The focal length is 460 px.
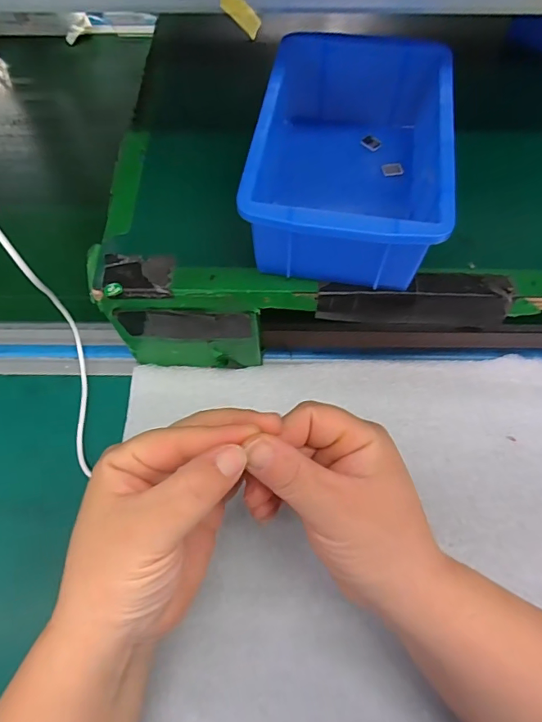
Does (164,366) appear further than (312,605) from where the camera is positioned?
Yes

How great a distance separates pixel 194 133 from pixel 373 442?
23.9cm

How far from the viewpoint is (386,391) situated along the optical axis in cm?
33.0

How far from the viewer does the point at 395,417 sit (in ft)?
1.05

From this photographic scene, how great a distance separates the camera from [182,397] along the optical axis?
332 millimetres

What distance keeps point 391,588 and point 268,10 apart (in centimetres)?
46.0

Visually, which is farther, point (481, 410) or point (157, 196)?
point (481, 410)

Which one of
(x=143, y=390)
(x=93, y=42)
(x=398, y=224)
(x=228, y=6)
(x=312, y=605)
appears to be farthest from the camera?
(x=93, y=42)

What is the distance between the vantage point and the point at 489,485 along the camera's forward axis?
30.1 centimetres

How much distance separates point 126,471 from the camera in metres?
0.21

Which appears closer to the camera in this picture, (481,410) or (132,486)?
(132,486)

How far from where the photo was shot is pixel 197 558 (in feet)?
0.75

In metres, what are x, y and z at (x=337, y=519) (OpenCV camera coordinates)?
(0.029, 0.069, 0.200)

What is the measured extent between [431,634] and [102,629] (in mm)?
141

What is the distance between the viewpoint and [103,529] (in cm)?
19.2

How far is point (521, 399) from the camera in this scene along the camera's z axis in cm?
32.7

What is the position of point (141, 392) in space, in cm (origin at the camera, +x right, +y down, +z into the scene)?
(-9.4, 2.3, 33.2)

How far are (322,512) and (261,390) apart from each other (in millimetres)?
141

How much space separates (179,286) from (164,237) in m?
0.04

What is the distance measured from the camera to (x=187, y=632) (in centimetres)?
26.5

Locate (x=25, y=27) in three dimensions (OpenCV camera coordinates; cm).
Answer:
(-29.6, -40.2, 55.1)

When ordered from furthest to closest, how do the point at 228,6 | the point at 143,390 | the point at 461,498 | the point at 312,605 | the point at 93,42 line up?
the point at 93,42
the point at 143,390
the point at 461,498
the point at 312,605
the point at 228,6
